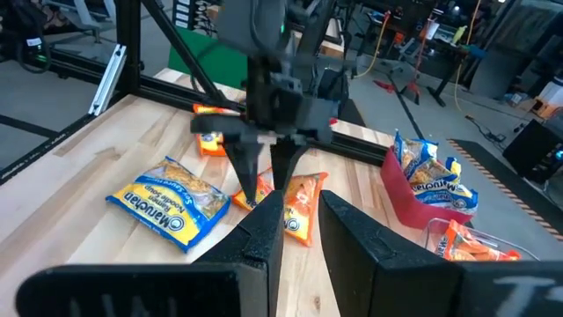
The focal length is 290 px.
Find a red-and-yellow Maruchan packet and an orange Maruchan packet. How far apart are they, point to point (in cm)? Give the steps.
Red-and-yellow Maruchan packet: pixel (305, 184), depth ~ 46.6 cm
Orange Maruchan packet: pixel (460, 247), depth ~ 39.4 cm
Offset in the image plane ~ 22.4 cm
Depth offset = 46.6 - 39.4 = 7.2 cm
Straight-line distance = sqrt(offset in the image plane**2 + depth offset**2) = sqrt(22.4**2 + 7.2**2) = 23.5 cm
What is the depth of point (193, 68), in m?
0.587
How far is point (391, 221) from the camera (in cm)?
53.5
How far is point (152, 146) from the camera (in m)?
0.521
